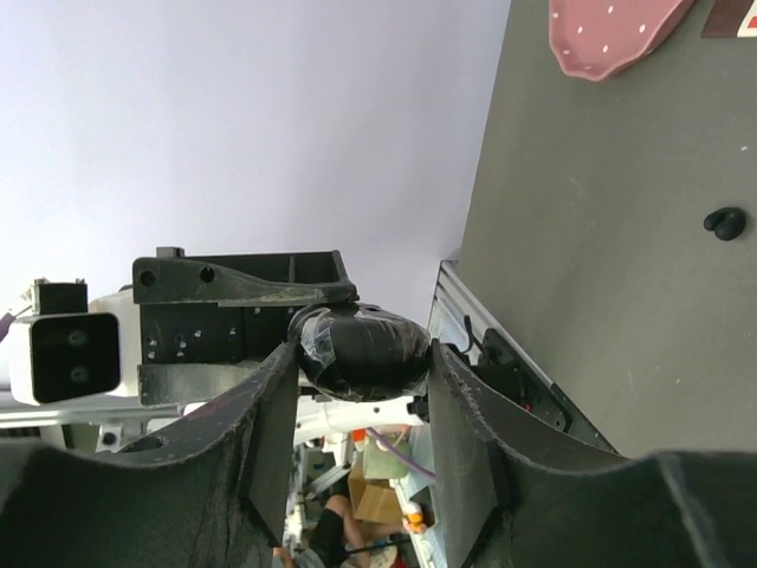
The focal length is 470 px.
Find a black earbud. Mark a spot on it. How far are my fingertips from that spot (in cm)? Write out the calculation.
Where the fingertips would meet: at (366, 350), depth ~ 14.9 cm
Black earbud: at (726, 221), depth ~ 33.1 cm
Forward = object depth - fingertip depth = 33.1 - 14.9 = 18.2 cm
Right of the fingertips ~ 25.6 cm
Down from the fingertips ~ -6.8 cm
Total distance = sqrt(forward**2 + right**2 + down**2) = sqrt(18.2**2 + 25.6**2 + (-6.8)**2) = 32.1 cm
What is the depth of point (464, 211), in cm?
80.9
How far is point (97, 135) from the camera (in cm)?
62.4
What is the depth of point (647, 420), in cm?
41.2
